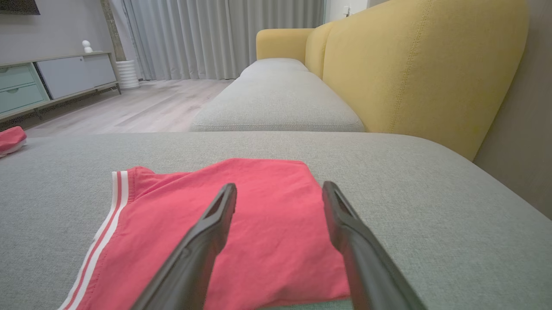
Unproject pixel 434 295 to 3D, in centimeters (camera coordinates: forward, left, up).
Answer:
(16.4, -12.6, -9.9)

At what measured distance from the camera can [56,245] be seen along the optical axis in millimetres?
200

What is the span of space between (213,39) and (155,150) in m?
3.648

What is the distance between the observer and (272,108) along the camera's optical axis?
67.5 centimetres

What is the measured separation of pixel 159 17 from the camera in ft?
10.352

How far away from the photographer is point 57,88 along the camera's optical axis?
1852mm

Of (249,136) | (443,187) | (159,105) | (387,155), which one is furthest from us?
(159,105)

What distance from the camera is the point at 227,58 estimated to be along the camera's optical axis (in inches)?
135.18

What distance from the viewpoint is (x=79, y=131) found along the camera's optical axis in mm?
1574

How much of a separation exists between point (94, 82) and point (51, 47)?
48.1 cm

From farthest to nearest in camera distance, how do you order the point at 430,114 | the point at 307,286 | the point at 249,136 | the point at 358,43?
1. the point at 358,43
2. the point at 430,114
3. the point at 249,136
4. the point at 307,286

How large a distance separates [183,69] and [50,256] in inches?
158.54

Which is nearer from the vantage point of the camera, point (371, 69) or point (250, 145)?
point (250, 145)

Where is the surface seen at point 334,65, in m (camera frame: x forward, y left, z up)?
(1.160, -0.321, 0.590)

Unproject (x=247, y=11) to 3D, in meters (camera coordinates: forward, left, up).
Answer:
(3.120, 0.434, 2.409)

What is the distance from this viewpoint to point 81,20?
234.6 cm

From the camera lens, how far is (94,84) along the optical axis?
2.274 m

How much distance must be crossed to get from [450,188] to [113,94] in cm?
357.1

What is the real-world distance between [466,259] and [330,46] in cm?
144.3

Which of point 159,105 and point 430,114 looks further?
point 159,105

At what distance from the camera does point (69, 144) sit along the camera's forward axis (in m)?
0.415

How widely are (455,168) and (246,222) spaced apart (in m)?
0.353

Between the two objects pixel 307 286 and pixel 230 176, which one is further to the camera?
pixel 230 176
